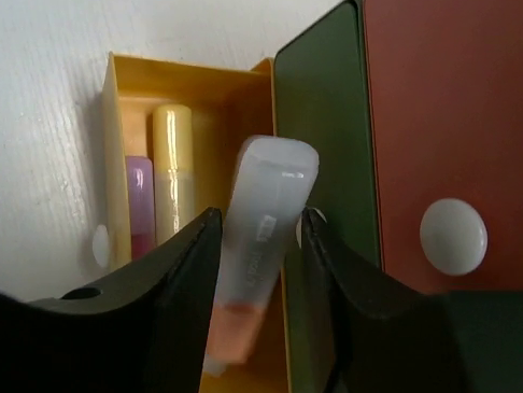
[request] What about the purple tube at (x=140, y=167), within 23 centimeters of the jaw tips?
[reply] Yes
